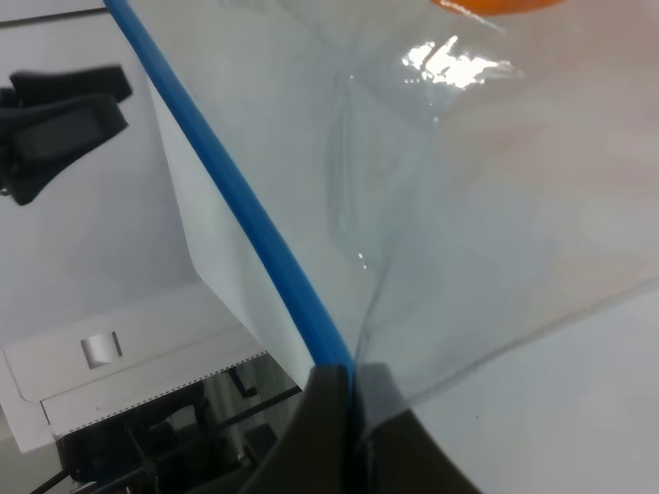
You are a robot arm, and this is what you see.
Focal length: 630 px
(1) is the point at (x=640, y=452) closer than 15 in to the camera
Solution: Yes.
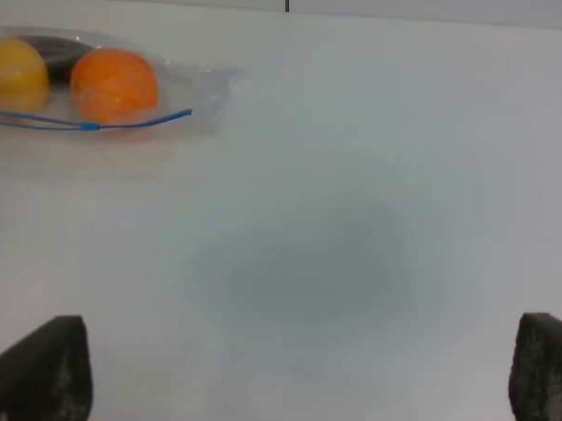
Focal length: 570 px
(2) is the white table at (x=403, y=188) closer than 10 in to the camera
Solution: No.
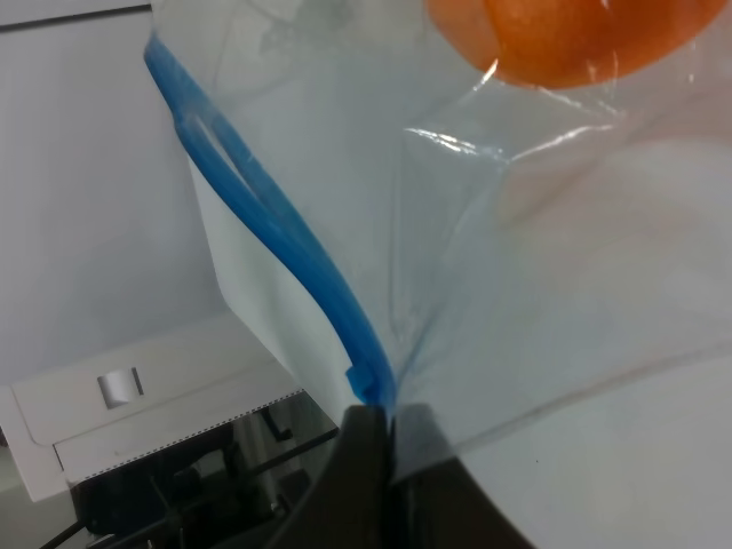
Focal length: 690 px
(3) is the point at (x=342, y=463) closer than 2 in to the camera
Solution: No.
